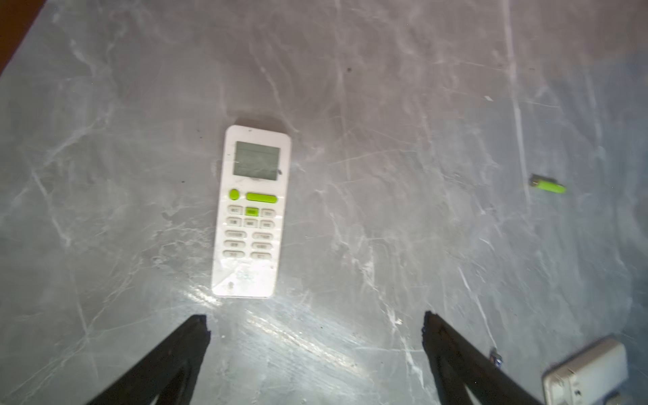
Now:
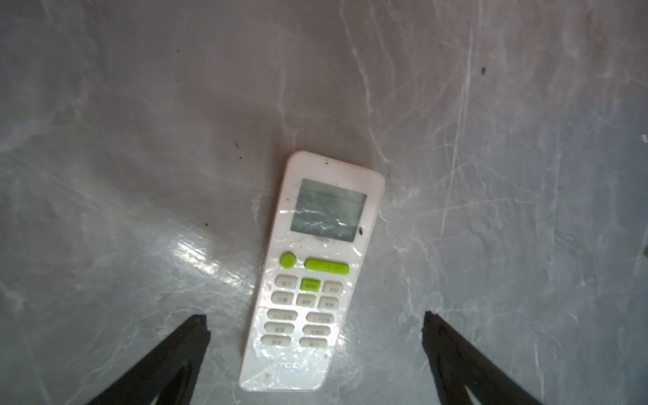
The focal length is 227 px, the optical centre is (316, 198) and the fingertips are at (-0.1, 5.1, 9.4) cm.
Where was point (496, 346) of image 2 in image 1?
[423, 270]
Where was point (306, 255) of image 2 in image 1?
[246, 190]
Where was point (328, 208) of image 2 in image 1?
[256, 159]
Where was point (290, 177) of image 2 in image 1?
[228, 141]
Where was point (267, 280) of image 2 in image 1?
[221, 209]
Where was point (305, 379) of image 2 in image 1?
[259, 287]
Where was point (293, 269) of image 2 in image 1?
[238, 201]
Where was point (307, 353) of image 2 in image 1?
[257, 264]
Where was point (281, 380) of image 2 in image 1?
[242, 288]
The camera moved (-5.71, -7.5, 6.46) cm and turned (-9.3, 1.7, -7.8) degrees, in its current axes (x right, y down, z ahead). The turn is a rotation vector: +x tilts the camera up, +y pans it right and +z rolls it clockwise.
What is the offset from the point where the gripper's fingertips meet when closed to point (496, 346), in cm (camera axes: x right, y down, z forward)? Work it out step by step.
Same point in image 1: (423, 270)
Lens distortion: small
Corrected for the turn = (423, 270) rotated by (9.3, -1.7, 7.8) degrees = (403, 243)
Parallax in y = 243 - 346 = -103 px
Pixels from centre = 243 - 198 = 45 px
Depth = (focal length * move down - pixels from centre * move ahead) / parallax = (227 * (-7.5) - 45 * 6.46) / (-103) = (-1702.5 - 290.7) / (-103) = -1993.2 / (-103) = 19.4 cm
Right of the camera: about 15.5 cm
Down from the camera: about 11.9 cm
Offset = (right, down, depth) - fingertips = (15.5, 11.9, 19.4) - (-0.1, 5.1, 9.4) = (15.6, 6.8, 10.0) cm
Would closing now pinch that exact spot? no
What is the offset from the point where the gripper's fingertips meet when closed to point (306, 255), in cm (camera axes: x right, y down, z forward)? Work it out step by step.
Same point in image 1: (246, 190)
Lens distortion: small
Corrected for the turn = (246, 190) rotated by (9.3, -1.7, 7.8) degrees = (241, 142)
Parallax in y = 142 - 255 = -113 px
Pixels from centre = 142 - 198 = -56 px
Depth = (focal length * move down - pixels from centre * move ahead) / parallax = (227 * (-7.5) - (-56) * 6.46) / (-113) = (-1702.5 - (-361.76)) / (-113) = -1340.74 / (-113) = 11.9 cm
Right of the camera: about -0.5 cm
Down from the camera: about 2.8 cm
Offset = (right, down, depth) - fingertips = (-0.5, 2.8, 11.9) - (-0.1, 5.1, 9.4) = (-0.4, -2.3, 2.5) cm
Would closing now pinch that exact spot? no
